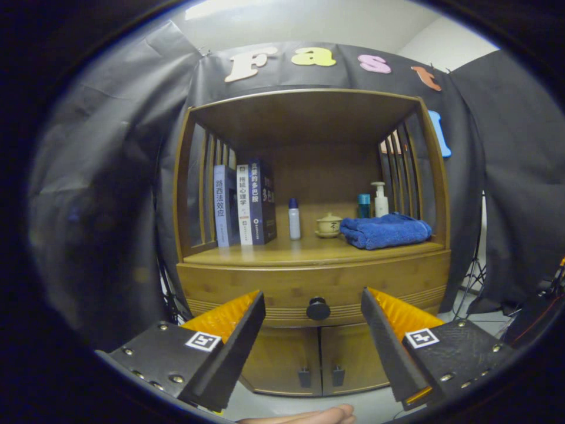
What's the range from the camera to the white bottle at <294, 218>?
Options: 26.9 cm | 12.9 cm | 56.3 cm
56.3 cm
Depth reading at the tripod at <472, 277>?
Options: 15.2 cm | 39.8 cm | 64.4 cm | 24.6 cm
64.4 cm
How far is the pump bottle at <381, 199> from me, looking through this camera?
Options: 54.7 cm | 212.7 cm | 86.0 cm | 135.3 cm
54.7 cm
